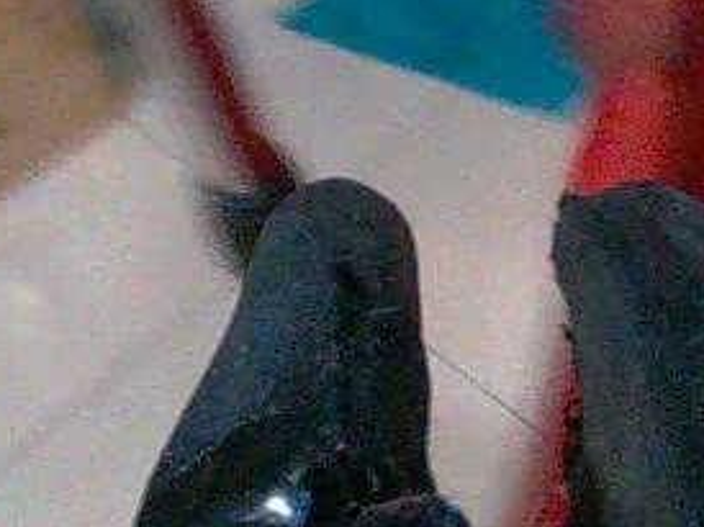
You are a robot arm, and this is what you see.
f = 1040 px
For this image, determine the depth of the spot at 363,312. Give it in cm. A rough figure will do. 7 centimetres
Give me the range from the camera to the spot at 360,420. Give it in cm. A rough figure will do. 7 centimetres
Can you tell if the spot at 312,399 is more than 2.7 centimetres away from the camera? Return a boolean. True
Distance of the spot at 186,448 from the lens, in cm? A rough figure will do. 7 centimetres
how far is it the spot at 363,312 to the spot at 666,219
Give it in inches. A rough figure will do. 1 inch
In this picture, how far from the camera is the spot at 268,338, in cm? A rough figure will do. 8 centimetres
